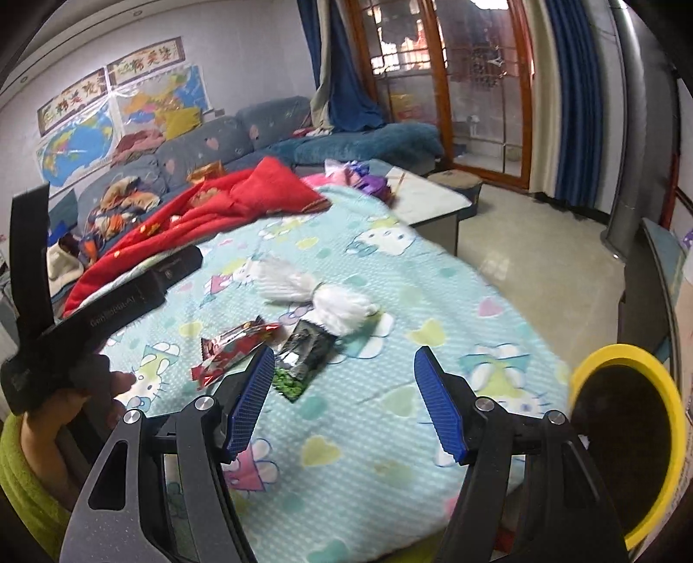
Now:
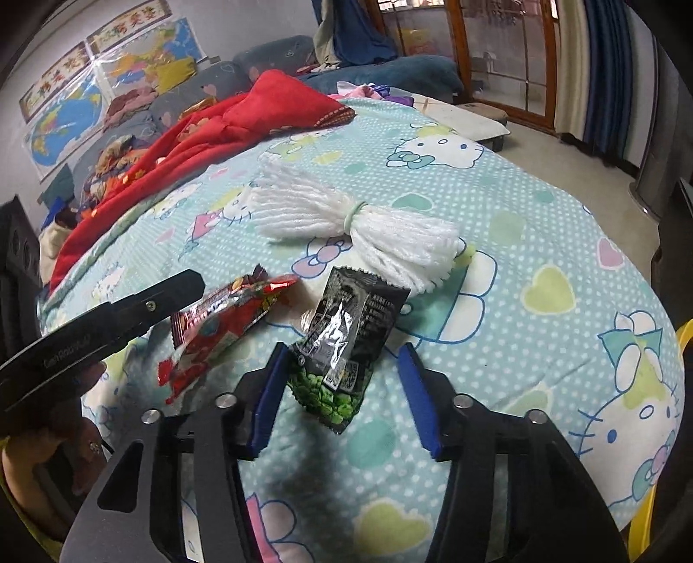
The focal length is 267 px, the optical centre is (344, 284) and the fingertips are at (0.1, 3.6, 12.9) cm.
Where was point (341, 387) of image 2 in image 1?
[297, 377]
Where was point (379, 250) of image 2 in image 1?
[326, 311]
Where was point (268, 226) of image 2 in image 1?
[264, 292]
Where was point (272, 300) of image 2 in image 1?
[267, 336]
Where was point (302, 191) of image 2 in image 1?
[286, 273]
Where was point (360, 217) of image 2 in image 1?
[318, 291]
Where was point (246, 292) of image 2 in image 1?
[251, 330]
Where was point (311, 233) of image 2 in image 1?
[291, 299]
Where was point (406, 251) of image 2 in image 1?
[340, 312]
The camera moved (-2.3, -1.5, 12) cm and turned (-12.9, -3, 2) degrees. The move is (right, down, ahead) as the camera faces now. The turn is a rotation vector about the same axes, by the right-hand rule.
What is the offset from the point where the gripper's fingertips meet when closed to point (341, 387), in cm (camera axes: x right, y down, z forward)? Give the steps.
In image 1: (297, 377)
Lens distortion: small
Corrected for the turn = (297, 377) rotated by (12.9, 3, -2) degrees = (315, 314)
Parallax in y = 314 - 387 = -73 px
Pixels from centre = 314 - 284 = 30 px
Depth = (focal length * move down - pixels from centre * move ahead) / parallax = (267 * (-1.5) - 30 * 12) / (-73) = (-400.5 - 360) / (-73) = -760.5 / (-73) = 10.4 cm
Right of the camera ~ -0.1 cm
Down from the camera ~ 4.2 cm
From the fingertips = (right, down, depth) - fingertips = (-0.1, 4.2, 10.4) - (0.1, 3.6, 12.9) = (-0.2, 0.6, -2.5) cm
Is that point where the fingertips would close? maybe
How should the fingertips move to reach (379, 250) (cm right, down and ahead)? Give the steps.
In image 1: (326, 311)
Lens distortion: small
Corrected for the turn = (326, 311) rotated by (12.9, 3, -2) degrees = (340, 251)
Parallax in x = 340 - 379 = -39 px
Pixels from centre = 340 - 344 = -4 px
Depth = (focal length * move right - pixels from centre * move ahead) / parallax = (267 * (-2.3) - (-4) * 12) / (-39) = (-614.1 - (-48)) / (-39) = -566.1 / (-39) = 14.5 cm
Right of the camera = (x - centre x) * depth / focal length = (379 - 344) * 14.5 / 267 = 1.9 cm
Down from the camera = (y - centre y) * depth / focal length = (250 - 284) * 14.5 / 267 = -1.8 cm
From the fingertips = (right, down, depth) - fingertips = (1.9, -1.8, 14.5) - (0.1, 3.6, 12.9) = (1.8, -5.4, 1.6) cm
Is that point where the fingertips would close? no
